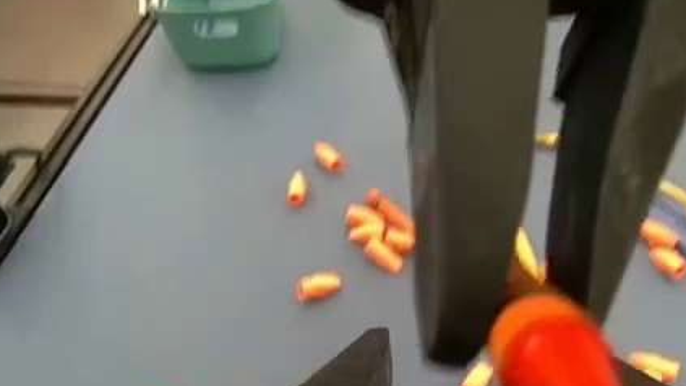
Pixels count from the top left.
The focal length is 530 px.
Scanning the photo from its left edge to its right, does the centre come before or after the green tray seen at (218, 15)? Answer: After.
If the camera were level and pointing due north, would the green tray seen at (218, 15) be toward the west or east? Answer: West.
